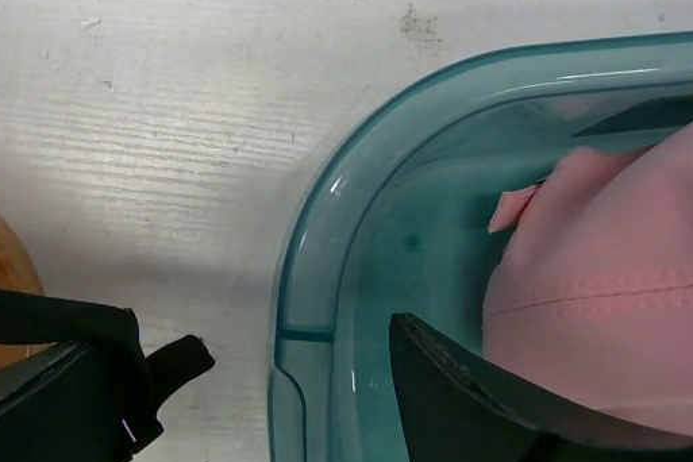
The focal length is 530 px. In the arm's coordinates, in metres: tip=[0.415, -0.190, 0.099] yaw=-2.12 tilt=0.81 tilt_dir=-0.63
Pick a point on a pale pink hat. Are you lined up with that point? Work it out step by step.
Pale pink hat: at (603, 297)
Where the gripper would land if it went straight down: (265, 319)
Offset right in the image ≈ 0.099 m
Offset up in the image ≈ 0.005 m
Image right, in the arm's axes = (cos(yaw), sin(yaw)) = (cos(-2.12), sin(-2.12)) = (-0.522, -0.853)
Image up, in the arm's axes = (-sin(yaw), cos(yaw)) = (0.853, -0.522)
Move = offset right * image right + offset up * image up = 0.099 * (-0.522, -0.853) + 0.005 * (0.853, -0.522) = (-0.047, -0.087) m
Goal = tip + move = (0.415, -0.190) + (-0.047, -0.087) = (0.368, -0.277) m
Distance to move = sqrt((-0.047)^2 + (-0.087)^2) = 0.099 m
Lined up (within 0.02 m)? 0.099 >= 0.02, so no
